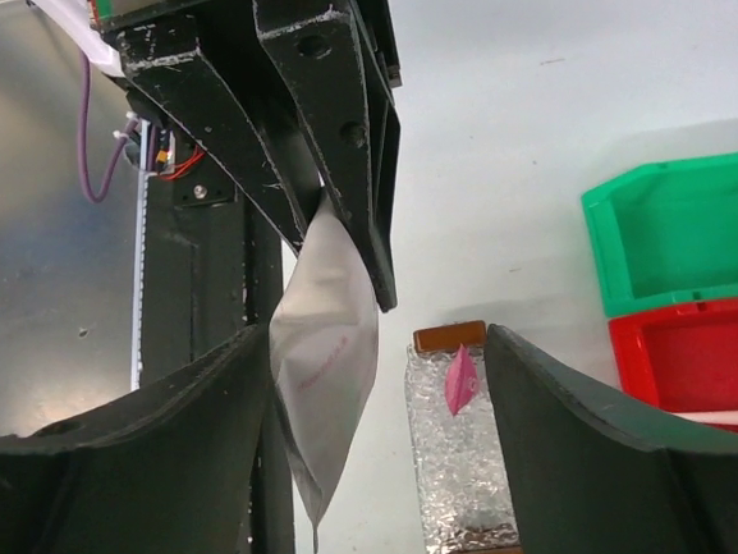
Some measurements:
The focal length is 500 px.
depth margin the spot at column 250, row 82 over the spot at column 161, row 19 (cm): 2.5
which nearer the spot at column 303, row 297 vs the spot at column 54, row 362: spot at column 303, row 297
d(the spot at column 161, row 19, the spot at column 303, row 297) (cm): 7.7
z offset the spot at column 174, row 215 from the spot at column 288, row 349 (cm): 44.7
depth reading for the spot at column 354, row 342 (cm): 13.0
